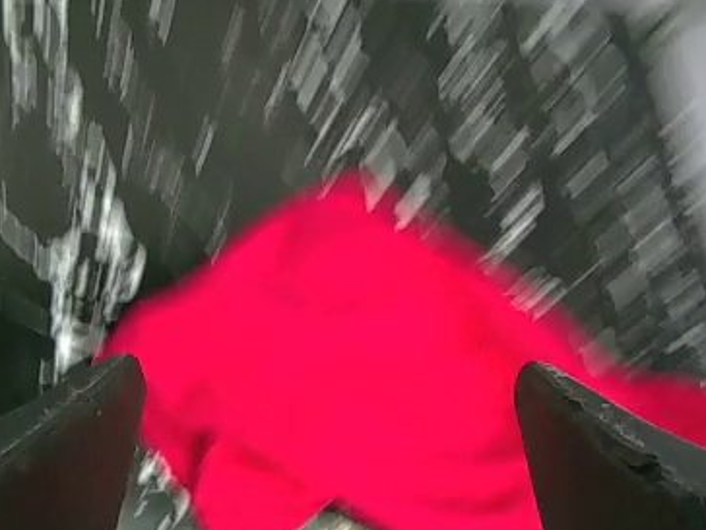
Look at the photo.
How far does the hand have to reach forward to get level with the red cloth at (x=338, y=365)? No need to be exact. Spell it out.
nineteen centimetres
